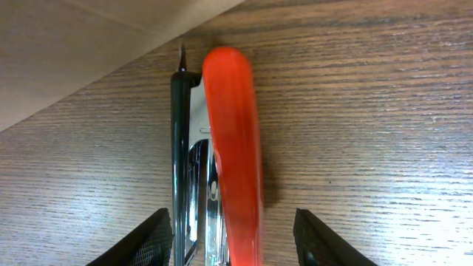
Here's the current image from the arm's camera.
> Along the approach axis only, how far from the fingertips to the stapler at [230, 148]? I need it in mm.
7 millimeters
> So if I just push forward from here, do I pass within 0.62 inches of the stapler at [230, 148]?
no
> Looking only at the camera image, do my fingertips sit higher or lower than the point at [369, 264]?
higher
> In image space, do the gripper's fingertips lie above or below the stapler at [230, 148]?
below
